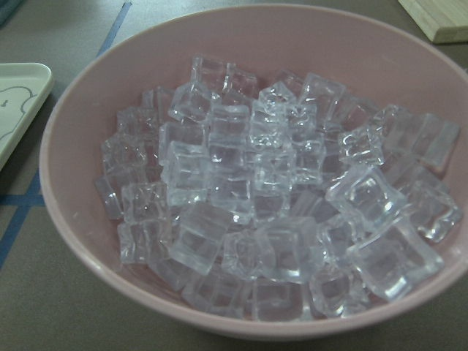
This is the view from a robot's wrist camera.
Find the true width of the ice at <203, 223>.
approximately 2.0 cm
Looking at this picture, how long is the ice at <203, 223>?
approximately 3.0 cm
